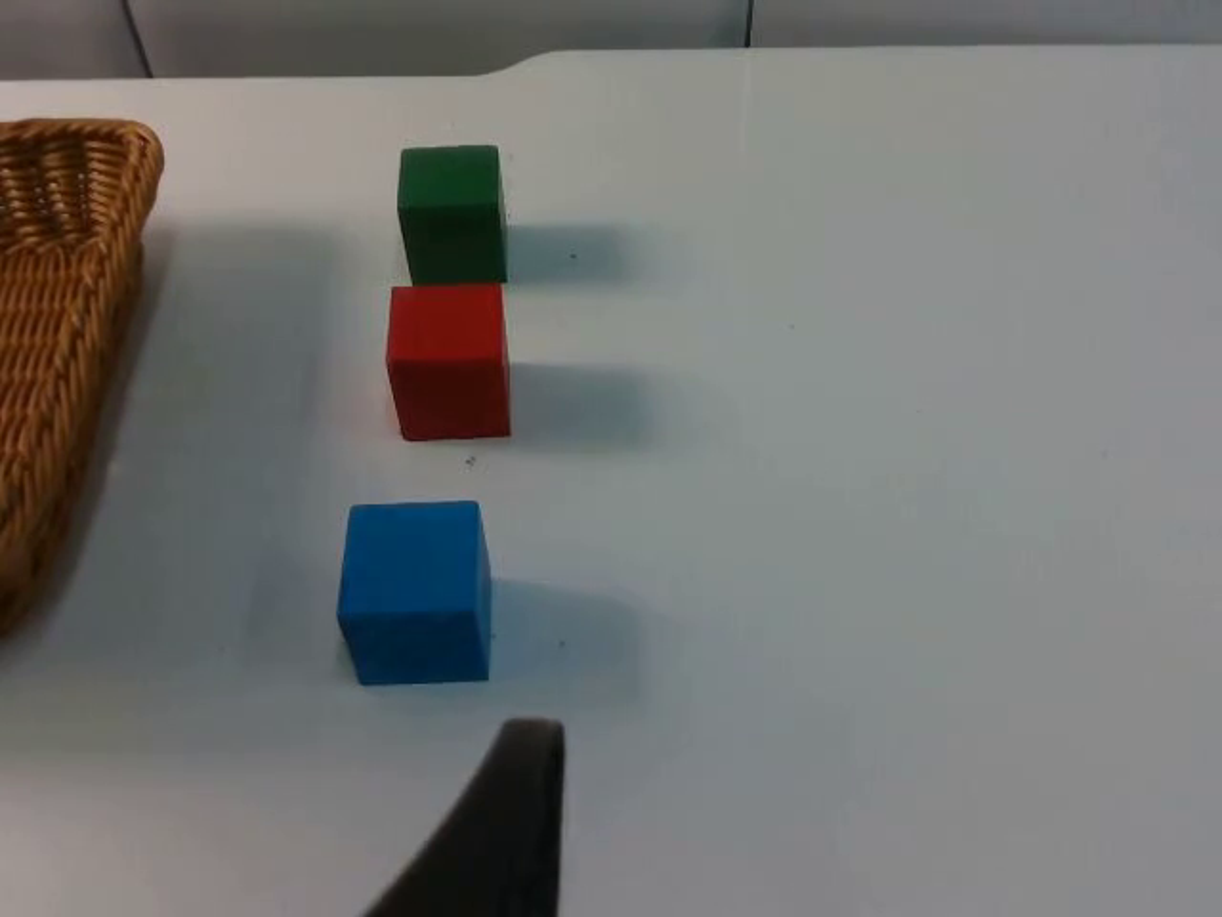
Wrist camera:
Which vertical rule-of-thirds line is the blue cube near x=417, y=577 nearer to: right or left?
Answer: left
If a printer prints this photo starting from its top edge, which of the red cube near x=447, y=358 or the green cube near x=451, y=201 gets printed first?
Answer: the green cube
